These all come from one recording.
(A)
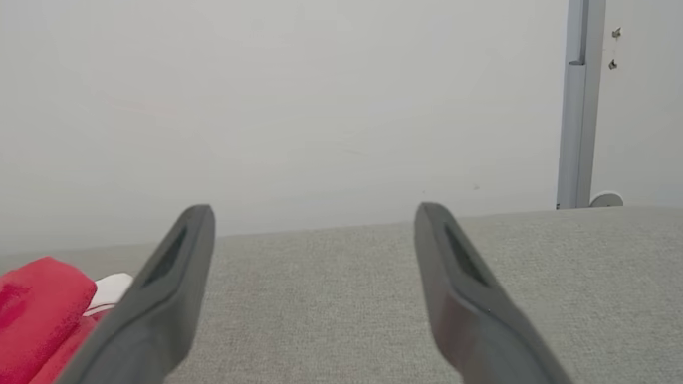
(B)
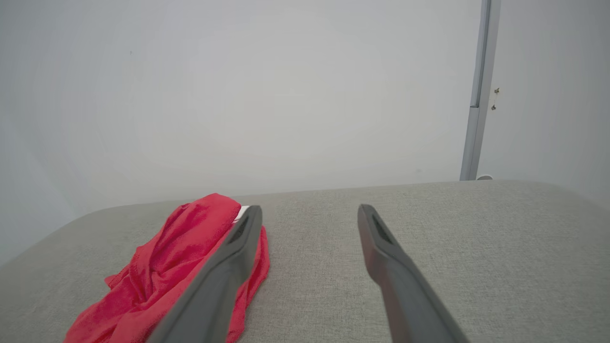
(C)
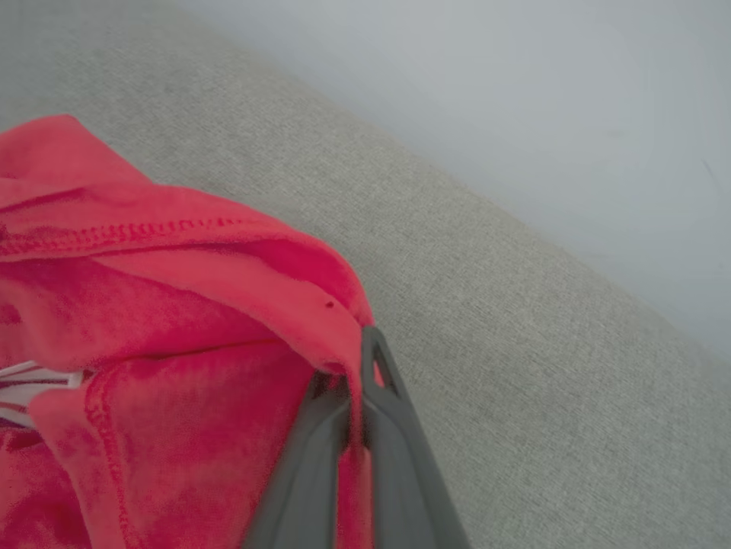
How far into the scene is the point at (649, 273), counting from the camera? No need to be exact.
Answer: around 413 millimetres
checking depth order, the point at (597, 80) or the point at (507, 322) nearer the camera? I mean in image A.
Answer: the point at (507, 322)
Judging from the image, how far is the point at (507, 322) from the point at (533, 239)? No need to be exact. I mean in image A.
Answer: around 391 millimetres
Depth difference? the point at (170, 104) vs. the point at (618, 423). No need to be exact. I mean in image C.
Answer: around 36 millimetres
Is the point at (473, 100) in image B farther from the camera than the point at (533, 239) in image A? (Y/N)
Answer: Y
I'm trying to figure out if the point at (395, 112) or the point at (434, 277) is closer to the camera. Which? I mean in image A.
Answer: the point at (434, 277)
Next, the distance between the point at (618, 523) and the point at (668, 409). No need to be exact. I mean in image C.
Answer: around 84 millimetres
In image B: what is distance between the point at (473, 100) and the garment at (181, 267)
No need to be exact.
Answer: around 668 millimetres
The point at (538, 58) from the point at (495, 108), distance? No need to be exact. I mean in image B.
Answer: around 132 millimetres
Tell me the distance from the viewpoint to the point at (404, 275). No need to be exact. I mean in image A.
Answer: around 407 millimetres
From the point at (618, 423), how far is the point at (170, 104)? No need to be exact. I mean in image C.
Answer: around 365 millimetres
